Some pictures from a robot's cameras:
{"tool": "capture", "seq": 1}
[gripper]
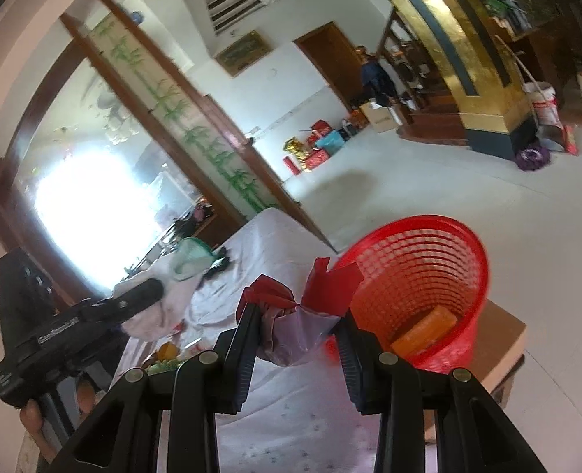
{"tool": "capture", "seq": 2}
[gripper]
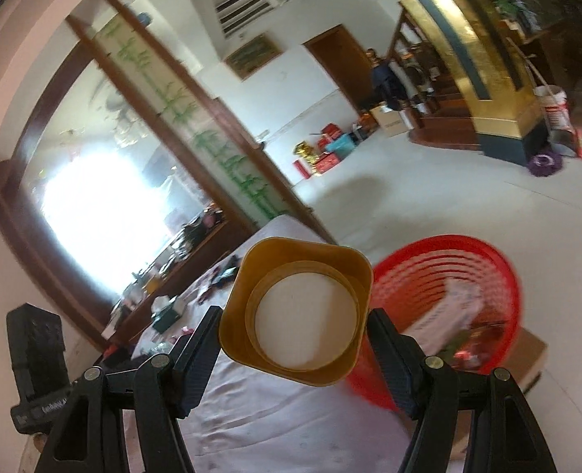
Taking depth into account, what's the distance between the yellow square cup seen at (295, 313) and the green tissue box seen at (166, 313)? My estimate is 85.9 cm.
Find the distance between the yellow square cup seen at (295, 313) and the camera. 10.7 cm or so.
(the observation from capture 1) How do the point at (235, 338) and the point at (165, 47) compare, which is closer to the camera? The point at (235, 338), I think.
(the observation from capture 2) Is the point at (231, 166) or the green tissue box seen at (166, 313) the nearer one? The green tissue box seen at (166, 313) is closest.
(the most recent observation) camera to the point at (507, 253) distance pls Somewhere near 90.1 cm.
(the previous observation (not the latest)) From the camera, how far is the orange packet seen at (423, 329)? About 32.7 cm from the camera.
